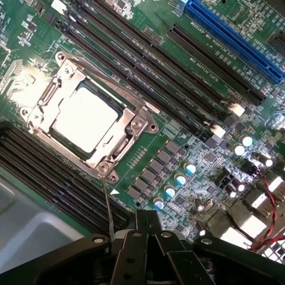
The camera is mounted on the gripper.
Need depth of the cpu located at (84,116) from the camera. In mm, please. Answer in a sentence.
The cpu located at (84,116) is at a depth of 185mm.
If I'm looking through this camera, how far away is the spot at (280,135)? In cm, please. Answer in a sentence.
Seen from the camera, the spot at (280,135) lies at a depth of 19.4cm.
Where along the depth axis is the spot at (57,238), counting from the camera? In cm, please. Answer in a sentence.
Looking through the camera, the spot at (57,238) is about 19.8cm away.
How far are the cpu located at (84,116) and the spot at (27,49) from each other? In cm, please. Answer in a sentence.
A string stretched from the cpu located at (84,116) to the spot at (27,49) would measure 7.2cm.
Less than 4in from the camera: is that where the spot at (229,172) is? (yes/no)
No.
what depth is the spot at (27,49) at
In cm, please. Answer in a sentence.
From the lens, the spot at (27,49) is about 18.3cm away.
